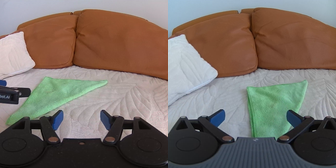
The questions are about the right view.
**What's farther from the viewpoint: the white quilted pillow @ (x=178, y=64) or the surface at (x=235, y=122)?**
white quilted pillow @ (x=178, y=64)

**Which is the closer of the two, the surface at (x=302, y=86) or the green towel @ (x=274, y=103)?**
green towel @ (x=274, y=103)

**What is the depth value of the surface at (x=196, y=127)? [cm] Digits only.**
8.2

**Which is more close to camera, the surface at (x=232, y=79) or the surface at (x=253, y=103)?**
surface at (x=253, y=103)

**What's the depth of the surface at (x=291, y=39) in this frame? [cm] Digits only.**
44.5

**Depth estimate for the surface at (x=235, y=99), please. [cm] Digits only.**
27.9

